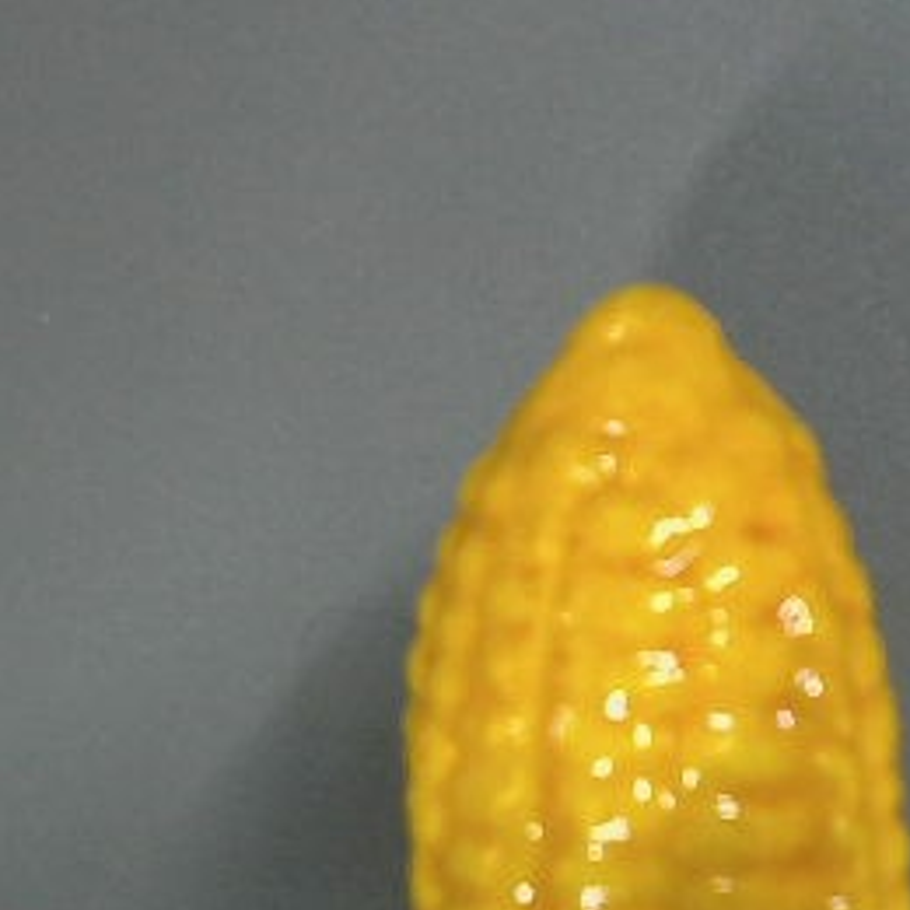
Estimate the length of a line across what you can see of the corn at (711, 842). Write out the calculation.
True span: about 4.0 cm
Opposite edges: (414, 851), (907, 837)
Apparent span = sqrt((907 - 414)^2 + (851 - 837)^2) = 493 px
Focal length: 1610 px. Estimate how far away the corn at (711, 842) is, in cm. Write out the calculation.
Depth = focal length * true span / apparent span = 1610 * 4.0 / 493 = 13.1 cm
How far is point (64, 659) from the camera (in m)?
0.203
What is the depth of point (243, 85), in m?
0.195
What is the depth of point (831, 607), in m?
0.132
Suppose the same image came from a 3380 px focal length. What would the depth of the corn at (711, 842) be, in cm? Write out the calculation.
Depth = focal length * true span / apparent span = 3380 * 4.0 / 493 = 27.4 cm
